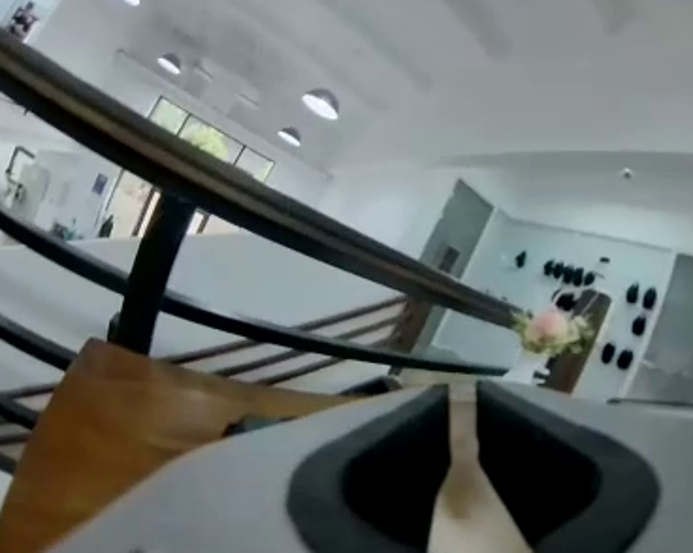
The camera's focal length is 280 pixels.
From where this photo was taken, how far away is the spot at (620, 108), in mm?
1275 mm
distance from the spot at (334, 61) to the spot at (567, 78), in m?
4.375 m
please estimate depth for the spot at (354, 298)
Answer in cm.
240.1 cm
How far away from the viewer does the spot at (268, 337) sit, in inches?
22.4 in
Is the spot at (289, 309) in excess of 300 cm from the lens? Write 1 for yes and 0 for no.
0
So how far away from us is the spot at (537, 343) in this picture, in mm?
562 mm
